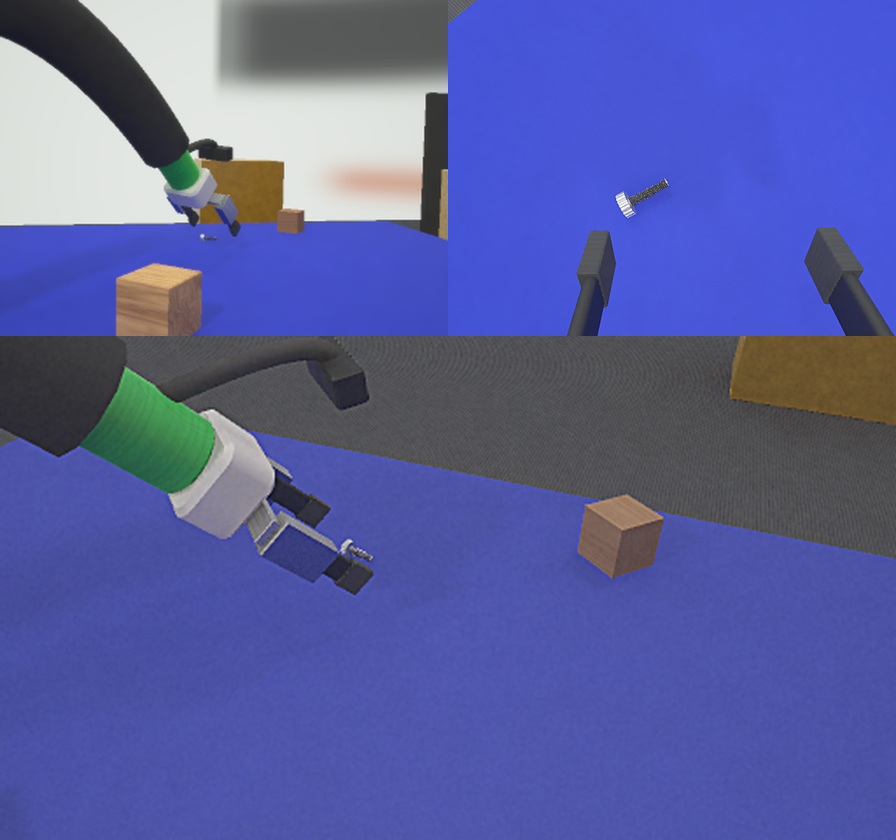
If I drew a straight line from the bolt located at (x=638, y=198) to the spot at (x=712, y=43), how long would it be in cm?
11.0 centimeters.
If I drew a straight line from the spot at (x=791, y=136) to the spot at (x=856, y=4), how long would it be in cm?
10.0 centimeters.
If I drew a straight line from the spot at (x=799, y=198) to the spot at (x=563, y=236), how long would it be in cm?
13.6 centimeters.
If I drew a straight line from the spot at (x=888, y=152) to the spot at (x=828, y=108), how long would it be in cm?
4.0 centimeters.
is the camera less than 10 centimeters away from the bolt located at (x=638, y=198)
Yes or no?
No.
